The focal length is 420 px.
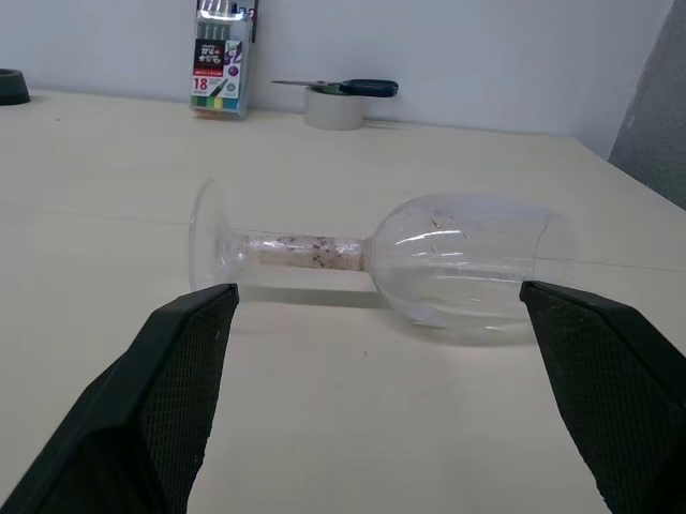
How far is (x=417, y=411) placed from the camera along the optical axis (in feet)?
0.62

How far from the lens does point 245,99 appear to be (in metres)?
0.60

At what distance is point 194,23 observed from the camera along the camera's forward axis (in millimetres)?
630

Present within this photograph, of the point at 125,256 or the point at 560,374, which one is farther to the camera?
the point at 125,256

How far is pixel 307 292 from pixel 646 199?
1.442ft

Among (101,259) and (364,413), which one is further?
(101,259)

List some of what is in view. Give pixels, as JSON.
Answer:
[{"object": "wine glass", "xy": [407, 263]}]

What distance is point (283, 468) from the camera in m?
0.16

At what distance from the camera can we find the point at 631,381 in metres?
0.07

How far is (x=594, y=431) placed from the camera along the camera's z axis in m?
0.07

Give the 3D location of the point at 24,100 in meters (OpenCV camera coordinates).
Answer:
(-0.445, -0.224, 0.591)

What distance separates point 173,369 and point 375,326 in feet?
0.57

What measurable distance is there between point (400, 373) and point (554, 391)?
4.75 inches

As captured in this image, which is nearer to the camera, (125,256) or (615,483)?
(615,483)

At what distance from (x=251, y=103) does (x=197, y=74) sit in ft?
0.36

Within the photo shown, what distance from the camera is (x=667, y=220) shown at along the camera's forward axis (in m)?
0.42

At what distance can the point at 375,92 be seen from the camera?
60.2 cm

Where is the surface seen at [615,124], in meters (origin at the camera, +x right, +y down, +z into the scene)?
(0.441, -0.211, 0.661)
